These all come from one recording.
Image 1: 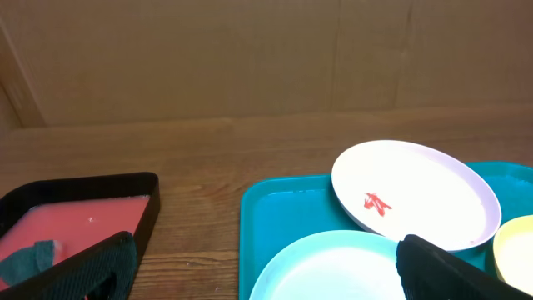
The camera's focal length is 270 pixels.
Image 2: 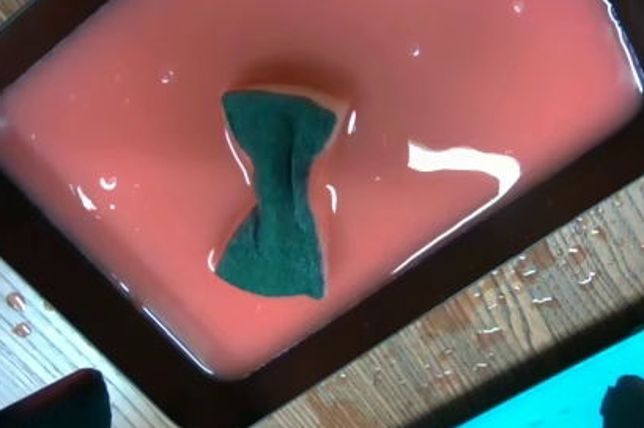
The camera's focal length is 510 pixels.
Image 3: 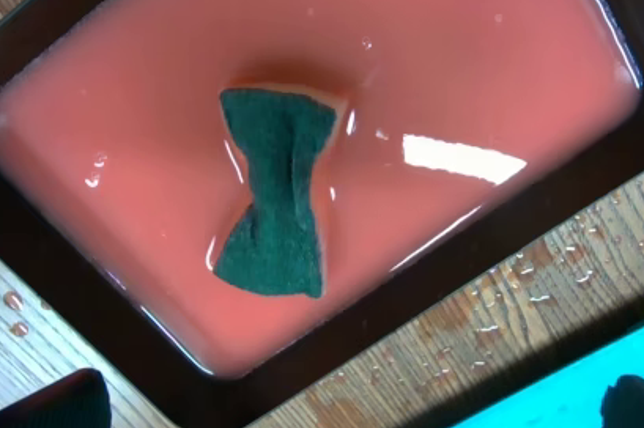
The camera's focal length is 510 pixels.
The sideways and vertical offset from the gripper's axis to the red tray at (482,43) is 5.4 cm to the right and 4.3 cm up.
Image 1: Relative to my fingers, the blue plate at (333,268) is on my right.
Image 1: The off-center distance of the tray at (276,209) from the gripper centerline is 1.1 cm to the right.
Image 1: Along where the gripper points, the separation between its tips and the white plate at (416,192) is 22.0 cm.
